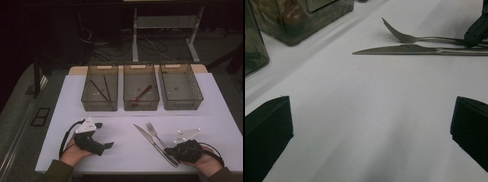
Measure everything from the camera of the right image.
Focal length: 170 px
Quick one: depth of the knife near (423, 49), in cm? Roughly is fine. 24 centimeters
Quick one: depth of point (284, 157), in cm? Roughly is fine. 12 centimeters
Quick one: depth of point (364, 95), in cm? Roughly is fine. 18 centimeters
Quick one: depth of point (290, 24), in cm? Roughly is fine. 19 centimeters
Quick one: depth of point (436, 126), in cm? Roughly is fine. 16 centimeters
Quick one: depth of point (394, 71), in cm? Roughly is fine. 21 centimeters
